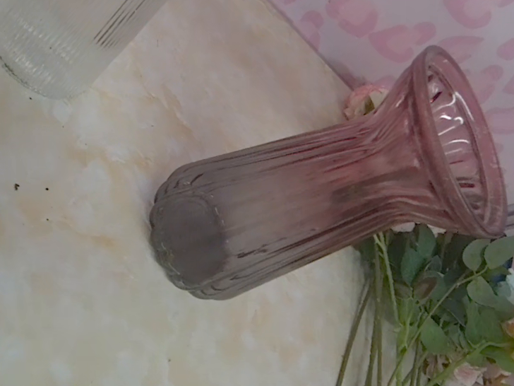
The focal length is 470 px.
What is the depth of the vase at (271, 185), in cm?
30.0
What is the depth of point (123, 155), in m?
0.366
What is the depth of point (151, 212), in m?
0.364
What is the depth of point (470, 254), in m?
0.588
